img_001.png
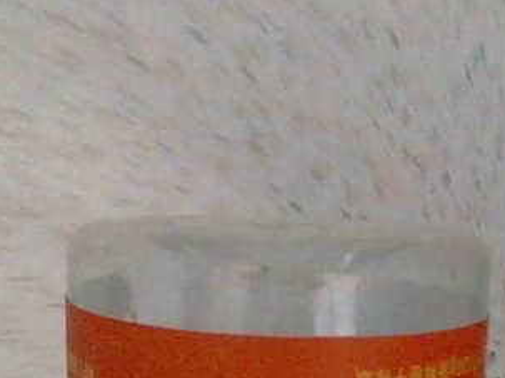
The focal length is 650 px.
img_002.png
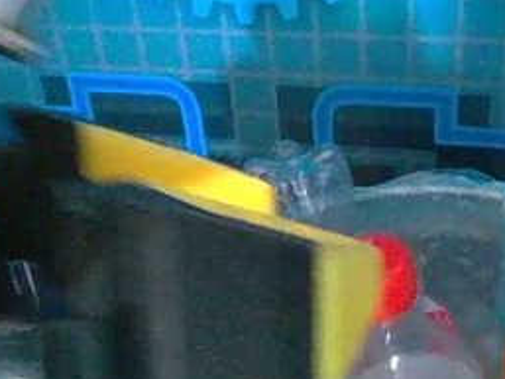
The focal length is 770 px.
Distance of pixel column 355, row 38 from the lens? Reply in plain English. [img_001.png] It's roughly 7.9 inches from the lens.
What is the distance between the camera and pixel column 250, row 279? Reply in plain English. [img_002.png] The depth is 5.7 inches.
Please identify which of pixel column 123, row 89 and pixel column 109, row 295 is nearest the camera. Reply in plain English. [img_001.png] Pixel column 109, row 295 is closest.
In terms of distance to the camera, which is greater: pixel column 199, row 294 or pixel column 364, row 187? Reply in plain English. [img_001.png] Pixel column 364, row 187 lies farther out.
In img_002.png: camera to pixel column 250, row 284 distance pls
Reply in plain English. I'd say 5.7 inches.
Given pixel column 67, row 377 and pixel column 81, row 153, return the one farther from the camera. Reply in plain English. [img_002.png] It would be pixel column 81, row 153.
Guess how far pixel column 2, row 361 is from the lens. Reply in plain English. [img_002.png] I'd estimate 5.7 inches.
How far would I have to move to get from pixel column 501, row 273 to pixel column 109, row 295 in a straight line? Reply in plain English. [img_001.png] Estimated: 5.9 inches.
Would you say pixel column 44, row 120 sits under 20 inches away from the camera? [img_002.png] Yes.
